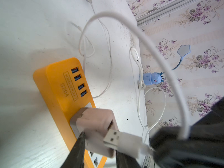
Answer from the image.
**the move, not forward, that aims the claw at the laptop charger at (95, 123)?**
Left: 0.5 cm / up: 1.9 cm

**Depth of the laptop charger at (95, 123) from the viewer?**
Roughly 8.5 cm

